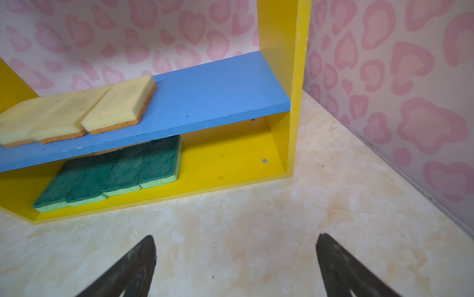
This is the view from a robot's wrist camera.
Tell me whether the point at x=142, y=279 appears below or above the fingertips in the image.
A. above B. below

B

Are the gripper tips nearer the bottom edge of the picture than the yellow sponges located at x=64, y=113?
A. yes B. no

A

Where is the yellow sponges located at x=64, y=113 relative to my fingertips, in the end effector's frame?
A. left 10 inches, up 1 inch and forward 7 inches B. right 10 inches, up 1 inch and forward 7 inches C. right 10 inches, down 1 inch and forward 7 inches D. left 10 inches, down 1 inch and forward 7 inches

A

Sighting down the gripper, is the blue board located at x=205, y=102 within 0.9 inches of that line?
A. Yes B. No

B

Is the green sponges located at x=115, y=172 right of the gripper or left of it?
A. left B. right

A

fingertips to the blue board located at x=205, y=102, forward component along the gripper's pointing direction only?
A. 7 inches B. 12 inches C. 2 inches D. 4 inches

A

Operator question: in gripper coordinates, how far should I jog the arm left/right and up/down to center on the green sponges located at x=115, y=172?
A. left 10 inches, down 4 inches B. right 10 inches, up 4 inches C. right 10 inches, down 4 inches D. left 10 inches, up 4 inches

A

